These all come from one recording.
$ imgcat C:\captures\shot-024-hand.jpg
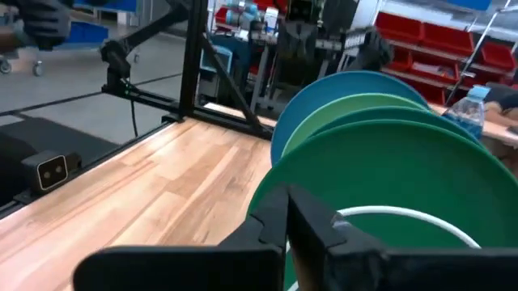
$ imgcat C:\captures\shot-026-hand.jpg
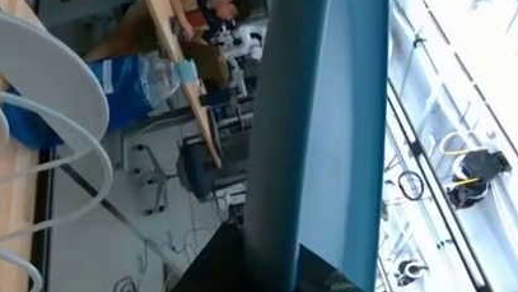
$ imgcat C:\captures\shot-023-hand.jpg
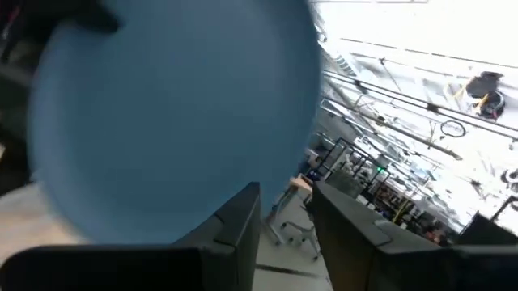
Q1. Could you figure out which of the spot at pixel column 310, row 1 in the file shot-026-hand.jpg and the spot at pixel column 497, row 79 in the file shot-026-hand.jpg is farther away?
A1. That's the spot at pixel column 497, row 79 in the file shot-026-hand.jpg.

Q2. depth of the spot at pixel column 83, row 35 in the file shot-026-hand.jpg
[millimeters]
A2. It's 2901 mm away.

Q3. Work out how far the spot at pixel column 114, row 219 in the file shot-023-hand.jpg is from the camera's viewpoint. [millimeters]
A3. I'd estimate 209 mm.

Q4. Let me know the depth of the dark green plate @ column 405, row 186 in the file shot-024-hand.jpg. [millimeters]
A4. Its depth is about 231 mm.

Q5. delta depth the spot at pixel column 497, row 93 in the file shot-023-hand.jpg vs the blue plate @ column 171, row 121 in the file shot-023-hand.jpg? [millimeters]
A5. Looks like 3186 mm.

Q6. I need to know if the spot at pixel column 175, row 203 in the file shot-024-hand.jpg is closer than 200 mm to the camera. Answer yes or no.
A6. No.

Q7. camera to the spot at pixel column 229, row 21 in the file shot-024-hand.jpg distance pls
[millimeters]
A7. 2443 mm.

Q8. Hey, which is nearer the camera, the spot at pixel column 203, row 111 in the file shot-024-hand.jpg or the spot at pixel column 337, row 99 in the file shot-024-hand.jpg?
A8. The spot at pixel column 337, row 99 in the file shot-024-hand.jpg is nearer the lens.

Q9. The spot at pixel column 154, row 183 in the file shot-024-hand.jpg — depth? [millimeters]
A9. 460 mm from the camera.

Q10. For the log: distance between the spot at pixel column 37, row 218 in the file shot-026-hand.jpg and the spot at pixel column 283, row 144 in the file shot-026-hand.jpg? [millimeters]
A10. The distance is about 599 mm.

